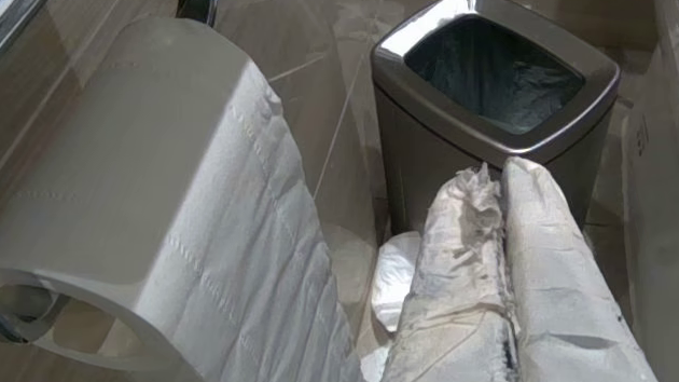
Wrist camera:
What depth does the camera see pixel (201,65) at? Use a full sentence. Looking through the camera, pixel (201,65) is about 24.8 cm away.
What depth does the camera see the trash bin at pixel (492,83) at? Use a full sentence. Looking through the camera, the trash bin at pixel (492,83) is about 79.3 cm away.
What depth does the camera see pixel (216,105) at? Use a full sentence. Looking through the camera, pixel (216,105) is about 24.5 cm away.
